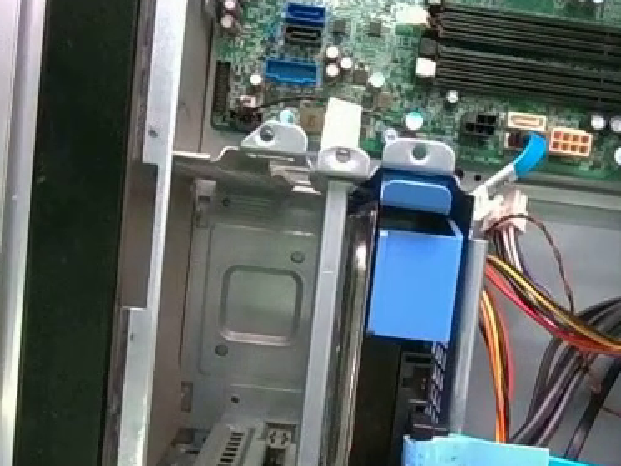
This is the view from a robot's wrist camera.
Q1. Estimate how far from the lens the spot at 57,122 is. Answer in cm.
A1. Around 14.6 cm.

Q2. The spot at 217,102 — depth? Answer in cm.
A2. Around 30.5 cm.

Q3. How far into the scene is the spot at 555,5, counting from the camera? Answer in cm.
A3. Around 30.1 cm.

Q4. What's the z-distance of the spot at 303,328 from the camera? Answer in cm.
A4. Around 32.3 cm.

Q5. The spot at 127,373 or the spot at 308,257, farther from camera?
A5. The spot at 308,257.

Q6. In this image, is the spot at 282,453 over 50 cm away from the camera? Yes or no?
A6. No.

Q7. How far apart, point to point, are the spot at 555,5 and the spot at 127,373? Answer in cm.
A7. Around 25.4 cm.

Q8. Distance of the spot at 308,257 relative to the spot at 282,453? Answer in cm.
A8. Around 9.3 cm.

